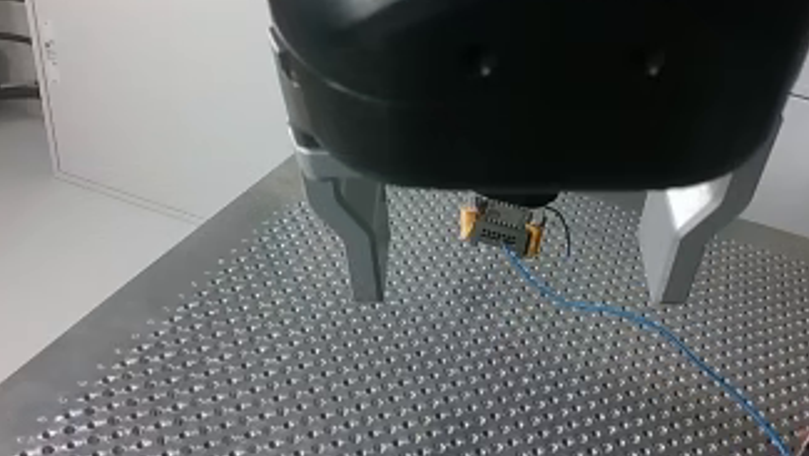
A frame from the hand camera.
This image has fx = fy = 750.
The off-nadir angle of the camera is 57 degrees.
